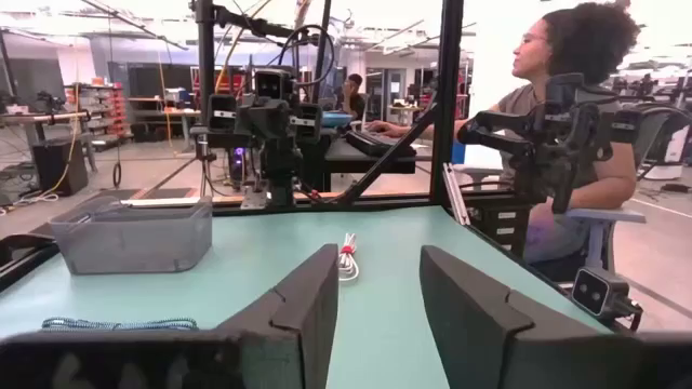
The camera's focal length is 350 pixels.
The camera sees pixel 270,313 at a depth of 6.4 cm.
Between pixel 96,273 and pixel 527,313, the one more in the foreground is pixel 527,313.
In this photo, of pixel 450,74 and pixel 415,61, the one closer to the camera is pixel 450,74.
